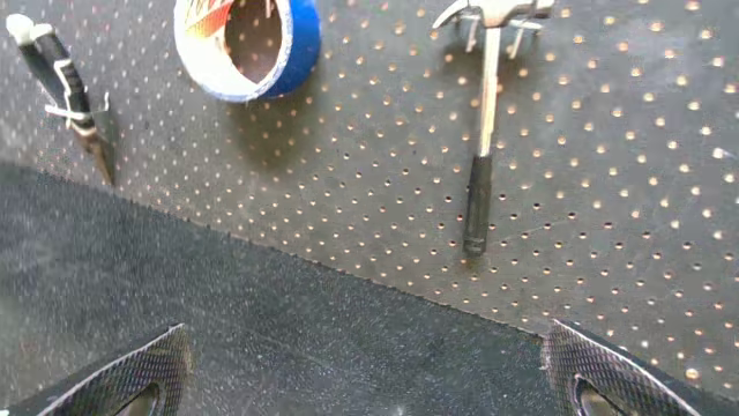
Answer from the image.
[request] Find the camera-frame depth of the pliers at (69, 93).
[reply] Looks like 33.4 cm.
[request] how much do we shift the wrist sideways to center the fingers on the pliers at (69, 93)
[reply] 27.0 cm left or so.
